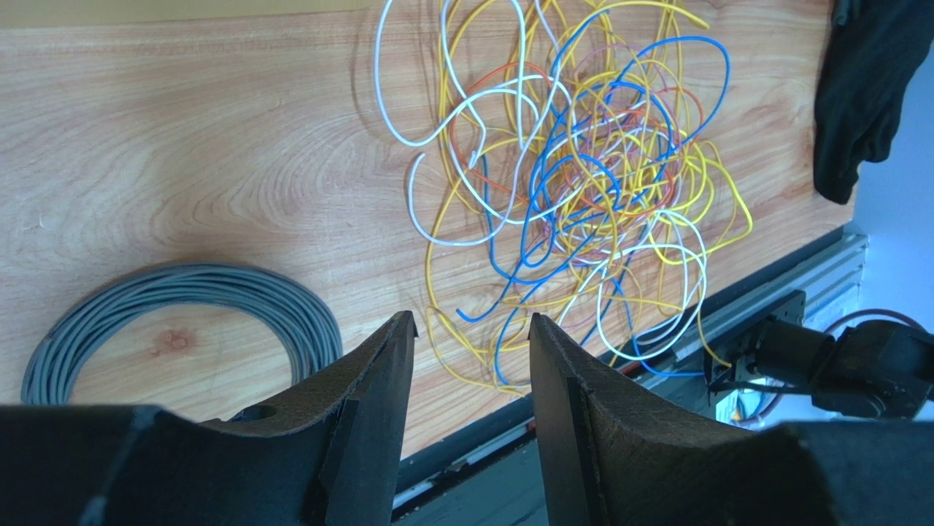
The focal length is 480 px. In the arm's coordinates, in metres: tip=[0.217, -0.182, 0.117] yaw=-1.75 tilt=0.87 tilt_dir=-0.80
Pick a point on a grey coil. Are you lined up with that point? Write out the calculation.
Grey coil: at (175, 307)
Spot straight below the gripper: (349, 266)
Error right in the picture ~ -0.075 m
Error up in the picture ~ -0.010 m
Picture right, in the arm's axes = (cos(yaw), sin(yaw)) = (cos(-1.75), sin(-1.75)) = (-0.178, -0.984)
Picture up, in the arm's axes = (-sin(yaw), cos(yaw)) = (0.984, -0.178)
Move = error right * picture right + error up * picture up = -0.075 * (-0.178, -0.984) + (-0.010) * (0.984, -0.178) = (0.004, 0.076) m
Target = tip + move = (0.217, -0.182) + (0.004, 0.076) = (0.221, -0.106) m
Distance to move = sqrt(0.004**2 + 0.076**2) = 0.076 m
Lined up (within 0.02 m)? 0.076 >= 0.02, so no
